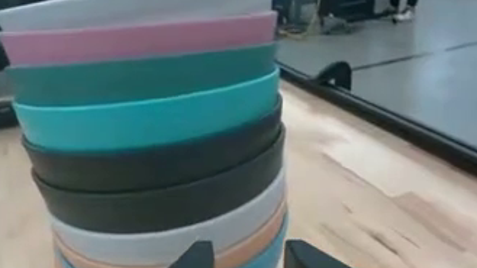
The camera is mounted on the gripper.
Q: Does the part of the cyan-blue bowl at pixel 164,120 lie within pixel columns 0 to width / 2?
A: yes
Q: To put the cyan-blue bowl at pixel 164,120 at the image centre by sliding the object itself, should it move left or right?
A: right
